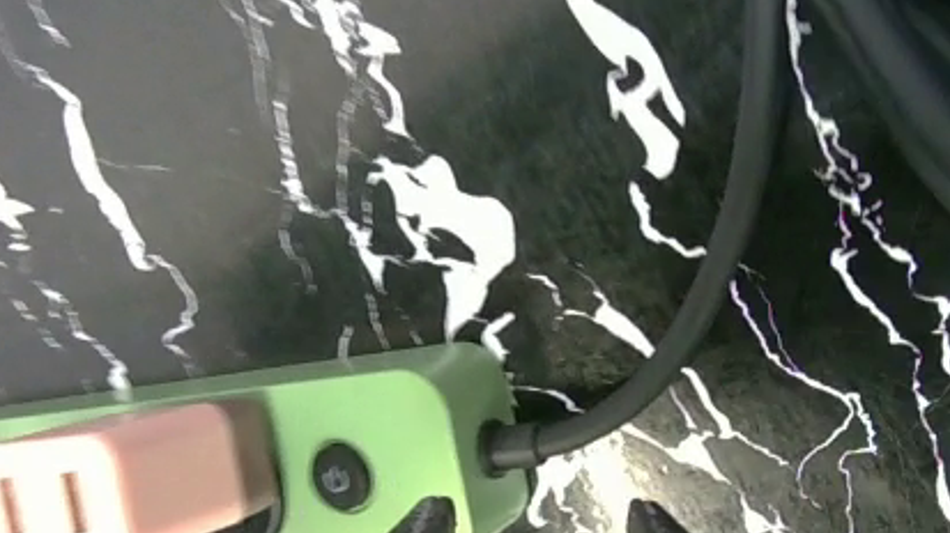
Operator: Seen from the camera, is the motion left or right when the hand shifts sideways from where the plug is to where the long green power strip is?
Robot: Right.
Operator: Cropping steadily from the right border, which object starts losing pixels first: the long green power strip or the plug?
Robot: The long green power strip.
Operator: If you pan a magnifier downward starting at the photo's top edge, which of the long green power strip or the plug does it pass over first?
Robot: The long green power strip.
